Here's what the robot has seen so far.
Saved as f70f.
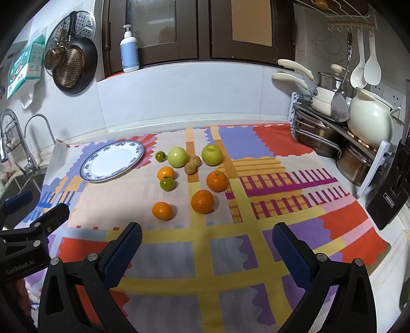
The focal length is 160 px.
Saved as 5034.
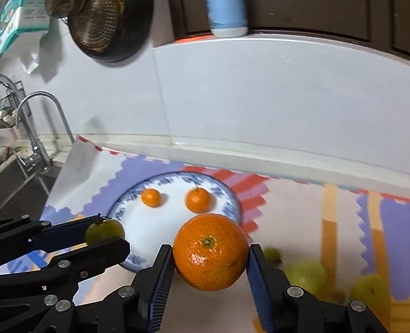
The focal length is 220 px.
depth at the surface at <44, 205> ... 465mm
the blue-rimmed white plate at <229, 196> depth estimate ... 354mm
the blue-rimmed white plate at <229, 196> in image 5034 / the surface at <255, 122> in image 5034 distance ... 131mm
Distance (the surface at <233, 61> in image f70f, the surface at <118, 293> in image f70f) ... 683mm
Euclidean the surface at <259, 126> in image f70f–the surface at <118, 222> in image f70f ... 541mm
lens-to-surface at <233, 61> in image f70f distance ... 450mm
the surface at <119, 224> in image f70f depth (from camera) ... 247mm
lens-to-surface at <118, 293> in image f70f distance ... 147mm
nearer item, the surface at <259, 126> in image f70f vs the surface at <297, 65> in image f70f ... The surface at <297, 65> in image f70f
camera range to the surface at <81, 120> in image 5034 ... 546mm
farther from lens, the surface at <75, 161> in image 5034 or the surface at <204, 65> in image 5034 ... The surface at <75, 161> in image 5034
